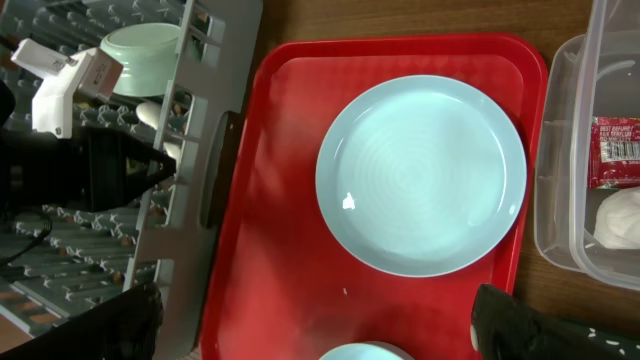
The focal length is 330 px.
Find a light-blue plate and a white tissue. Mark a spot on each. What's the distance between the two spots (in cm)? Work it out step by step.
Light-blue plate: pixel (421, 168), depth ≈ 30.7 cm
White tissue: pixel (616, 234), depth ≈ 21.7 cm
Gap across the image ≈ 11.4 cm
Depth gap = 30.7 − 21.7 = 9.0 cm
Straight-line distance = √(gap across the image² + depth gap²) = √(11.4² + 9.0²) = 14.5 cm
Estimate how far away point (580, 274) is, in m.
0.248
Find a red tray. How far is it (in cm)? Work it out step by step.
Position in the image: (301, 301)
Edges: (233, 179), (524, 221)
Span in the image = √((524 − 233)² + (221 − 179)²) = 294 px
Physical span ≈ 29.8 cm
Depth = focal length × physical span / span in the image = 330 × 29.8 / 294 = 33.4 cm
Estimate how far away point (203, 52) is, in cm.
36.2
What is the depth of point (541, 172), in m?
0.260
